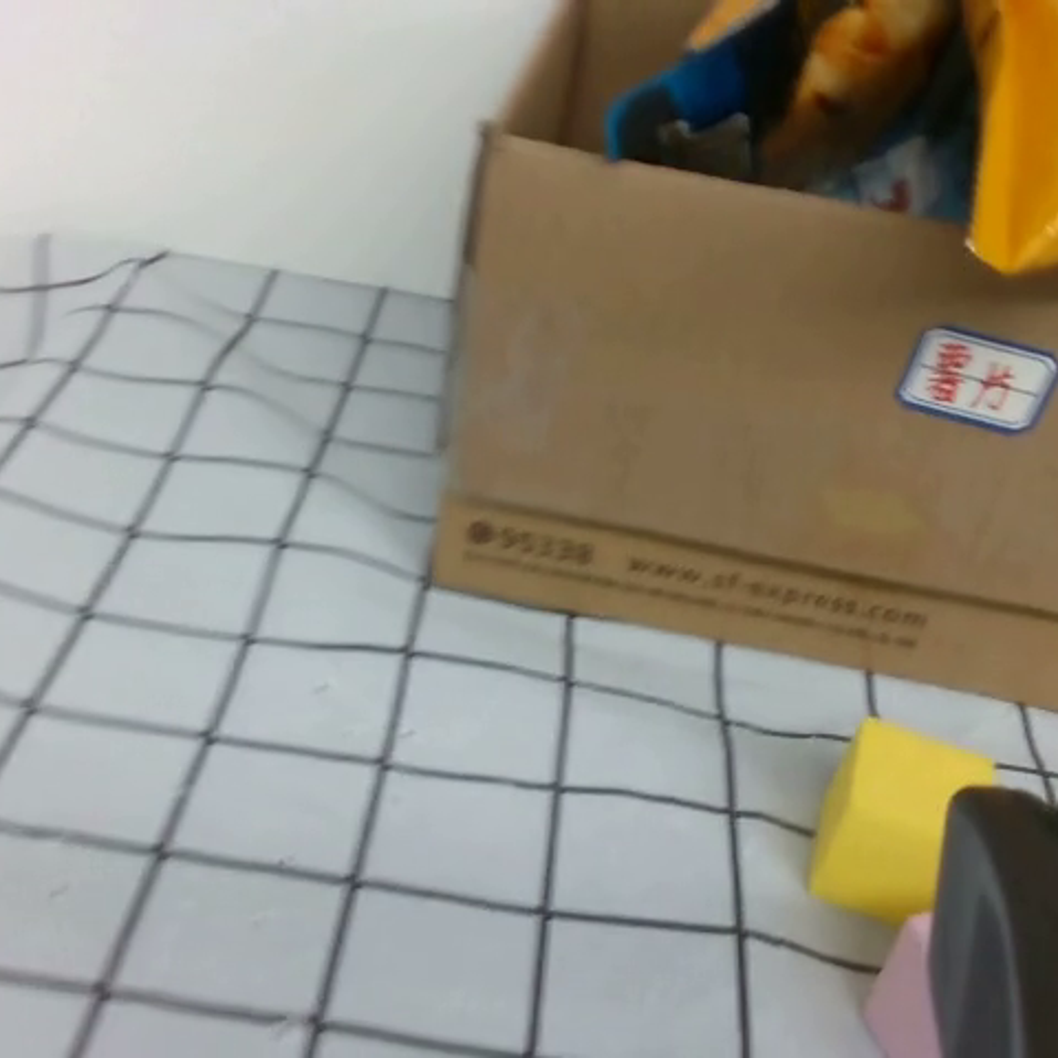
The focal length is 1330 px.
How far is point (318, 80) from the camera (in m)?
0.549
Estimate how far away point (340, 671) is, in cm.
39.9
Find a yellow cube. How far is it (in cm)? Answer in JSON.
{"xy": [898, 776], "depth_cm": 34.3}
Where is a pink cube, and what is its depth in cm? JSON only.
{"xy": [898, 1003], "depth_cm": 31.2}
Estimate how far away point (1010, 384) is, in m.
0.359
